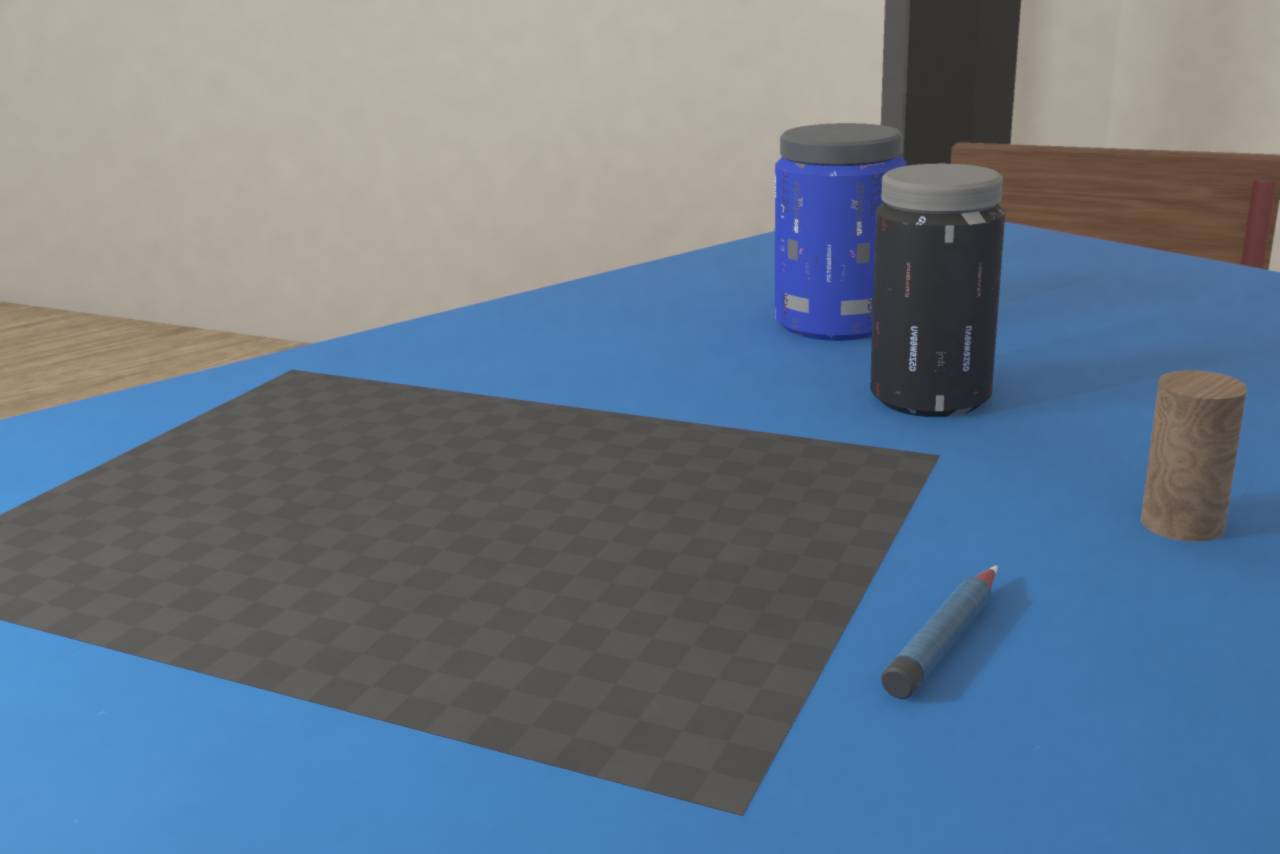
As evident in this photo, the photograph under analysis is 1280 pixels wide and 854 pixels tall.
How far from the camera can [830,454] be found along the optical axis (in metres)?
0.641

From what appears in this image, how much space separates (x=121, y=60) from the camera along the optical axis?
145.49 inches

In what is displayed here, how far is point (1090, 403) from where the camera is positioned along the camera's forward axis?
693 mm

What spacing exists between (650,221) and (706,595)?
8.736ft

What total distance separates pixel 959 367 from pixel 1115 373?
0.130 metres

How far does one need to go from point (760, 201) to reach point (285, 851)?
2.696 metres

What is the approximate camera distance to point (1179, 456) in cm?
52.9

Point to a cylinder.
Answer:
(1193,454)

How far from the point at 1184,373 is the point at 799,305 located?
0.302m

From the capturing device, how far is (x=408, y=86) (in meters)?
3.282

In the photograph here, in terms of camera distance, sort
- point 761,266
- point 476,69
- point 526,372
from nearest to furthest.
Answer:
point 526,372, point 761,266, point 476,69

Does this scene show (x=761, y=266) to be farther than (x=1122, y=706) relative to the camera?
Yes

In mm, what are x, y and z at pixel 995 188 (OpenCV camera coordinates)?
(185, -124, 641)

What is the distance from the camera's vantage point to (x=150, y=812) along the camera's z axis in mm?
400

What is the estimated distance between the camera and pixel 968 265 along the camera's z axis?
64.5cm

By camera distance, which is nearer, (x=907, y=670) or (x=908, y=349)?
(x=907, y=670)

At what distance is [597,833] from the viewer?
0.383m

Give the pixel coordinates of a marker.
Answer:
(937, 635)

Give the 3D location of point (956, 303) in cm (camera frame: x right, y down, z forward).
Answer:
(16.7, -6.5, 65.2)
